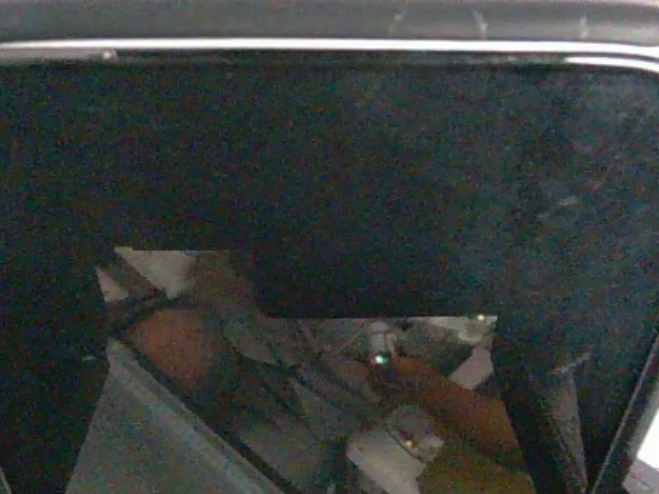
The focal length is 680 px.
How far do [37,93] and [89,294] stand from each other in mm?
20

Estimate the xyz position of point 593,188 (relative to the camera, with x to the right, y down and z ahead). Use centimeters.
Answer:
(2.3, -0.5, 6.2)

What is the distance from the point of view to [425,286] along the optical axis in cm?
6.8

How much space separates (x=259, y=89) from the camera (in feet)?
0.183

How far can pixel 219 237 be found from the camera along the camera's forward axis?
0.064 m

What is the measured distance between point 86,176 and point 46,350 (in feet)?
0.067

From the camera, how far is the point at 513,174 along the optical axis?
61mm

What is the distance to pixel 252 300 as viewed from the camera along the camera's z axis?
6.8cm

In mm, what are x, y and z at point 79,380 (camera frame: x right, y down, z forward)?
(-26, 14, 70)

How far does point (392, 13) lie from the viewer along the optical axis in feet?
0.178

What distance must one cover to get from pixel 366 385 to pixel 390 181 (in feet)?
0.082

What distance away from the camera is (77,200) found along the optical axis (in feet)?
0.196

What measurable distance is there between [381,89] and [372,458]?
0.147 feet

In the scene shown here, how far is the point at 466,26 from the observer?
2.14 inches

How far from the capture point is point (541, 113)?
2.27 inches

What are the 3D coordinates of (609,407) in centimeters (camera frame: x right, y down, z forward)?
(3.0, 1.7, 7.4)

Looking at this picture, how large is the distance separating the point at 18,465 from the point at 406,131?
0.056 meters

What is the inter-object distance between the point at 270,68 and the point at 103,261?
24 mm
